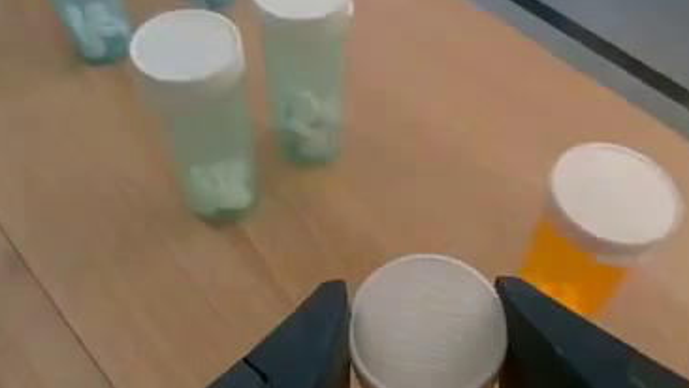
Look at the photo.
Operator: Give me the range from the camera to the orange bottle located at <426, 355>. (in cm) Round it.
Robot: 9
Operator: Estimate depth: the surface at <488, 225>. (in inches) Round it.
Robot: 8
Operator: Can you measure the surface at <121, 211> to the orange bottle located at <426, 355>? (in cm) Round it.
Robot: 13
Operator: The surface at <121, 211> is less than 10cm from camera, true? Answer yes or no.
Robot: no
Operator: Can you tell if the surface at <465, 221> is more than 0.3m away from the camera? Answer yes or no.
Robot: no
